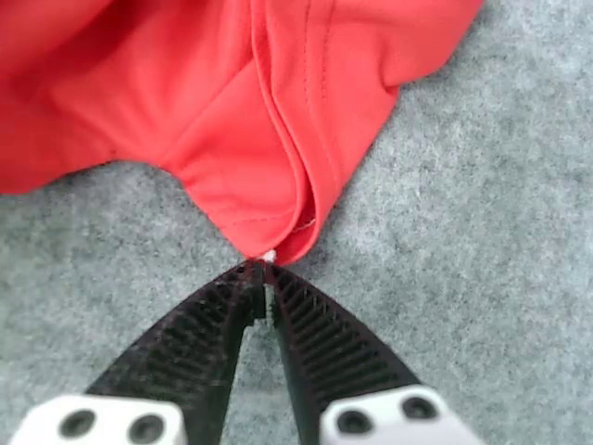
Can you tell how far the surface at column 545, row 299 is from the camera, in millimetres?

151 millimetres.

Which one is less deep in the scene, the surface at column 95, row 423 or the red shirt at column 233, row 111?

The surface at column 95, row 423.

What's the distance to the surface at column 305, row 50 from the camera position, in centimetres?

12.7 centimetres.

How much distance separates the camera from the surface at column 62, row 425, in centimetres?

7.1 centimetres.

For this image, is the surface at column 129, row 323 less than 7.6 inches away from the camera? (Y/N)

Y.

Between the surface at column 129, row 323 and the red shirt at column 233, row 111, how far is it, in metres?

0.073 metres.

